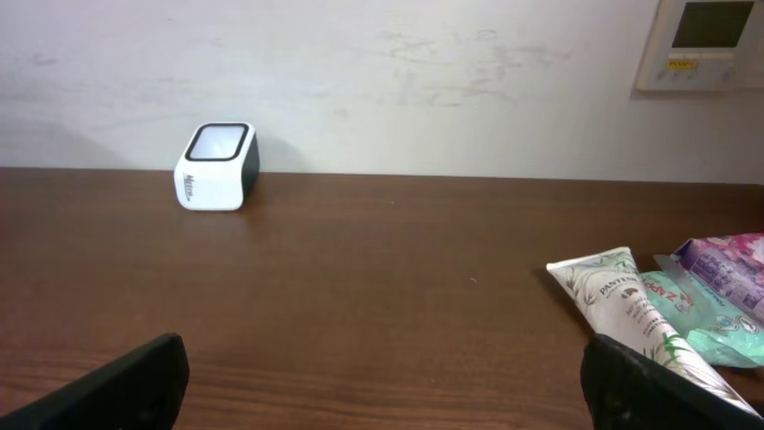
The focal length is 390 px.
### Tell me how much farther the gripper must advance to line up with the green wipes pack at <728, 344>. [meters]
Approx. 0.136 meters

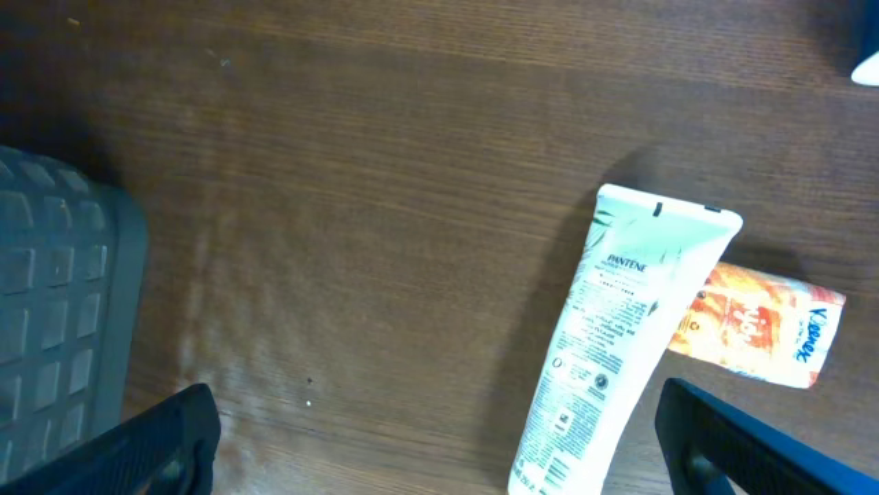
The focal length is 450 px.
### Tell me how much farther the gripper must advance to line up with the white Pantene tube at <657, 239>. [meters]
Approx. 0.139 meters

